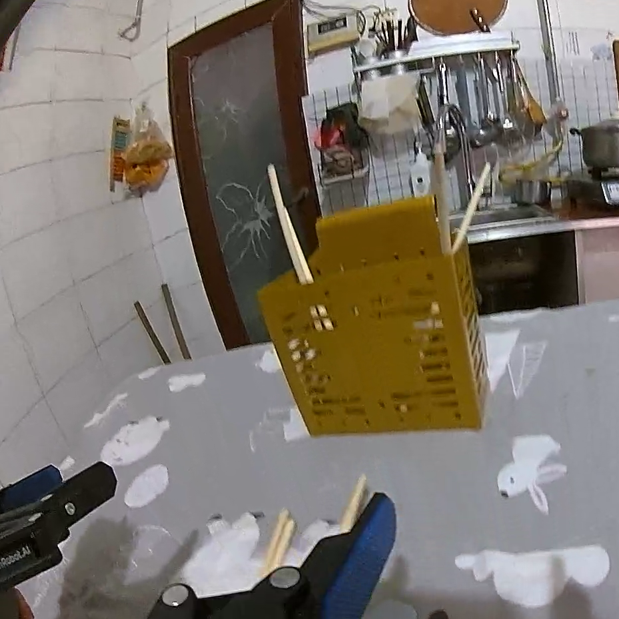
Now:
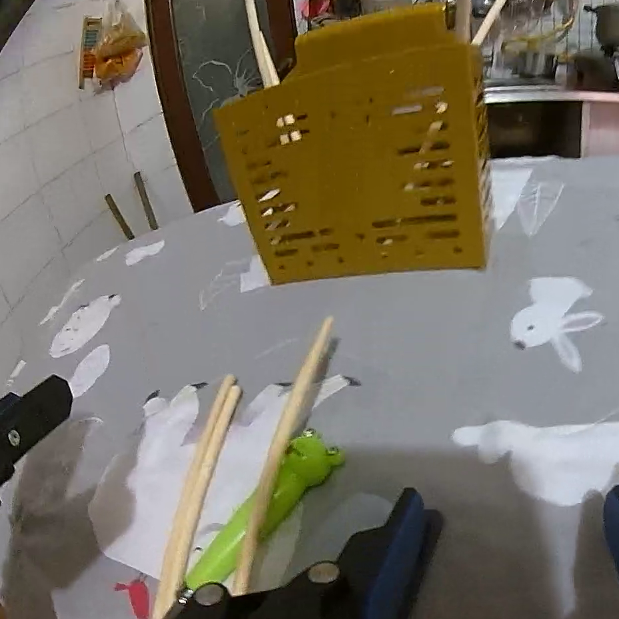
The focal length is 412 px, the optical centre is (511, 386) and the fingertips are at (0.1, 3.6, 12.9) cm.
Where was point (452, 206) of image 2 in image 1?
[450, 383]
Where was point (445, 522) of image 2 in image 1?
out of view
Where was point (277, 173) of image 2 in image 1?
[314, 352]
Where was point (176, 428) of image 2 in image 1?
[241, 547]
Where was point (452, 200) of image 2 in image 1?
[450, 378]
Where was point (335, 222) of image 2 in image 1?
[361, 392]
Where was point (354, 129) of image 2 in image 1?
[372, 322]
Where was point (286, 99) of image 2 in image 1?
[318, 294]
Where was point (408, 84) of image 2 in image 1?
[410, 288]
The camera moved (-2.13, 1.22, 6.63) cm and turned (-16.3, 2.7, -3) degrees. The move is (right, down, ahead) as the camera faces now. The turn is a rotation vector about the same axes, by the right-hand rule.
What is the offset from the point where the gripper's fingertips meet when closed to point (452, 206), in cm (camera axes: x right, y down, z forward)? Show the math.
Match in image 1: (450, 383)
Lens distortion: too large to triangulate
Depth ≈ 20.4 cm
Right of the camera ≈ -3.2 cm
Down from the camera ≈ -9.6 cm
From the fingertips = (right, down, depth) - fingertips = (-3.2, -9.6, 20.4) - (0.1, 3.6, 12.9) = (-3.3, -13.2, 7.5) cm
Between the fingers? no
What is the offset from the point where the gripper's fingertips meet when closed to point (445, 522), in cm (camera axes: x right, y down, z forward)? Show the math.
Match in image 1: out of view, so can't triangulate
Depth ≈ 12.9 cm
Right of the camera ≈ -2.2 cm
Down from the camera ≈ 4.5 cm
From the fingertips = (right, down, depth) - fingertips = (-2.2, 4.5, 12.9) - (0.1, 3.6, 12.9) = (-2.3, 0.9, 0.0) cm
Between the fingers? maybe
